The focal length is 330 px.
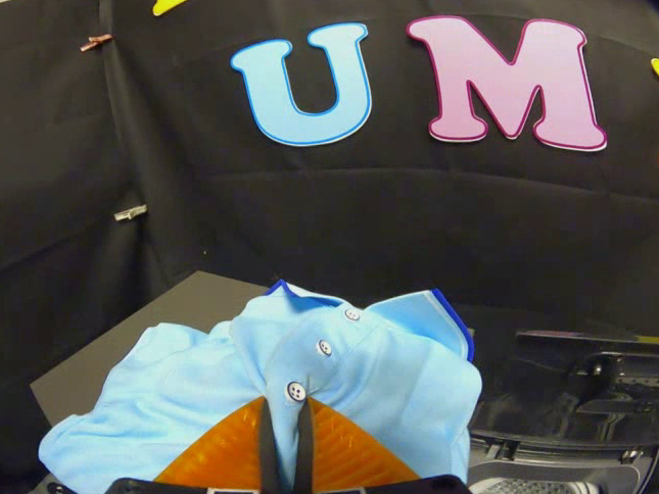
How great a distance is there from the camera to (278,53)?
0.659 metres

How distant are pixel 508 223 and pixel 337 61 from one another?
1.816 ft

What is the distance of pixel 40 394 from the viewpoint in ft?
0.776

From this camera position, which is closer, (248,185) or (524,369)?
(524,369)

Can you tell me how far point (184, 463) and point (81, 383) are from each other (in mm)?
309

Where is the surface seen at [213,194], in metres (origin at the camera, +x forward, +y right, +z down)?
(0.947, -0.343, -0.185)

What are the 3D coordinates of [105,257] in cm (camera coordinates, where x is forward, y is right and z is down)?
(87.2, -68.8, 2.8)

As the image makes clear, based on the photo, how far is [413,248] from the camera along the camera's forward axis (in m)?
0.810

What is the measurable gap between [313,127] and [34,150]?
781mm

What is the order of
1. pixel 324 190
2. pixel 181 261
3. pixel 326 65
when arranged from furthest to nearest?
1. pixel 181 261
2. pixel 324 190
3. pixel 326 65

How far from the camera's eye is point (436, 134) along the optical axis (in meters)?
0.651

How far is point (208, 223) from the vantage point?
39.80 inches

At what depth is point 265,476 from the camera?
7.4cm

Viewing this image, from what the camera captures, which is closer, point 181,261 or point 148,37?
point 148,37

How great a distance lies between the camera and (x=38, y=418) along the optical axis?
603 millimetres

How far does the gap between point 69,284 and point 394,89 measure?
104.0 centimetres

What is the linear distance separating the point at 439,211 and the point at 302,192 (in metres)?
0.342

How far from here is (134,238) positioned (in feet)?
3.152

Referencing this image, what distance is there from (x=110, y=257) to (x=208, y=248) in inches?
13.15

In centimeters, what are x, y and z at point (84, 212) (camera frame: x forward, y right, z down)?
(79.4, -71.5, -13.1)

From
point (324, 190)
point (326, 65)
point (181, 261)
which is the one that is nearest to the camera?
point (326, 65)

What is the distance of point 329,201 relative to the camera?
2.721 ft

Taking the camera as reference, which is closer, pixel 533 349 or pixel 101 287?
pixel 533 349
